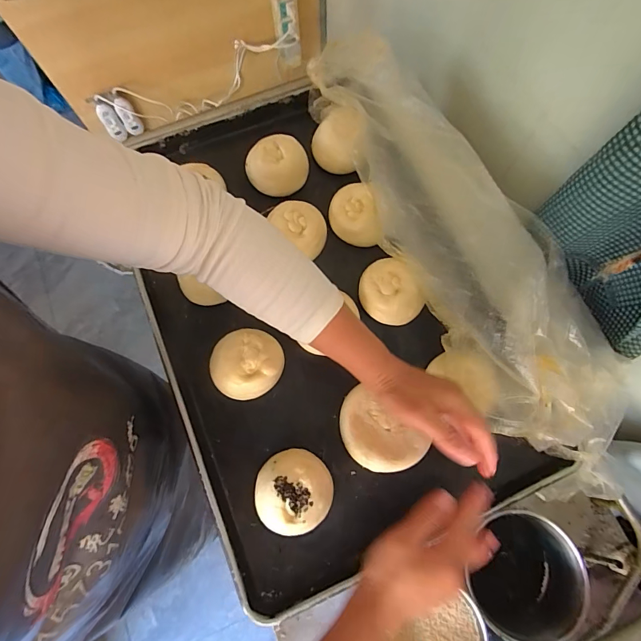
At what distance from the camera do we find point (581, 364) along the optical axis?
0.417 m

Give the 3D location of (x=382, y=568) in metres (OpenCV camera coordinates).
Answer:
(0.048, 0.192, 0.293)

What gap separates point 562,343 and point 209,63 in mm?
928

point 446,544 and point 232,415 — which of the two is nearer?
point 446,544

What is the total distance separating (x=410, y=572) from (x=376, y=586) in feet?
0.096

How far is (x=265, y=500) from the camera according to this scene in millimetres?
381

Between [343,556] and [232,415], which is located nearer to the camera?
[343,556]

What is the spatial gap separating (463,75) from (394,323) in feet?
1.380

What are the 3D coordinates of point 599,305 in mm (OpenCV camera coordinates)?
(317, -17, 431)

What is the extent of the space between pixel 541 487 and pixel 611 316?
0.205 m

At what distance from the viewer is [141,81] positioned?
88.6 cm

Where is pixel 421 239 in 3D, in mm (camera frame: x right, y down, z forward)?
(112, -90, 420)

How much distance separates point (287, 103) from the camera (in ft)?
1.798

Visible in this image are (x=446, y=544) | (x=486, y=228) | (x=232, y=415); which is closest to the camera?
(x=446, y=544)

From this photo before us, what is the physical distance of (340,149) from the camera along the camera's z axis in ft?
1.612

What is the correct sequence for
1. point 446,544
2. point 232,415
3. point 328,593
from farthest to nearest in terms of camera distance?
1. point 232,415
2. point 328,593
3. point 446,544

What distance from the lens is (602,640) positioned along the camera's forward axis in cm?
36.8

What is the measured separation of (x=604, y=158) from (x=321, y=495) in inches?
16.84

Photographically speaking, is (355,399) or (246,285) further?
(355,399)

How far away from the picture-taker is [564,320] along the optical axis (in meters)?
0.422

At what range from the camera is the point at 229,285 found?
1.134 feet

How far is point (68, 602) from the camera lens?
0.976 ft

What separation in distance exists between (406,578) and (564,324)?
1.021ft
